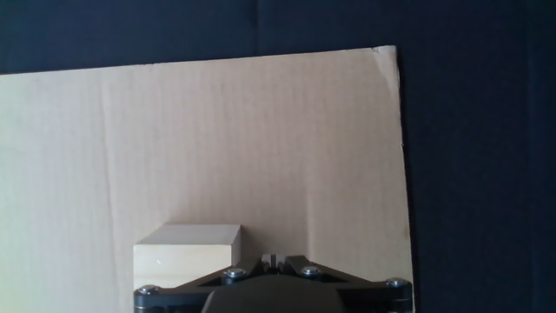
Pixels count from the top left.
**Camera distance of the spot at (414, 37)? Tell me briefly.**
The distance from the camera to the spot at (414, 37) is 30.4 cm.

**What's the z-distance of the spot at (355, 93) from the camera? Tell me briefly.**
The spot at (355, 93) sits 30.2 cm from the camera.

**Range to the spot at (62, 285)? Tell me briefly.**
The spot at (62, 285) has a depth from the camera of 30.3 cm.

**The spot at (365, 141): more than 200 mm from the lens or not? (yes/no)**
Yes

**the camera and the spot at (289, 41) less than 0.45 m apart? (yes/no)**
Yes

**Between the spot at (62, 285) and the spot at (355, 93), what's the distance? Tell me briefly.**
Straight-line distance, the spot at (62, 285) to the spot at (355, 93): 27.0 cm.

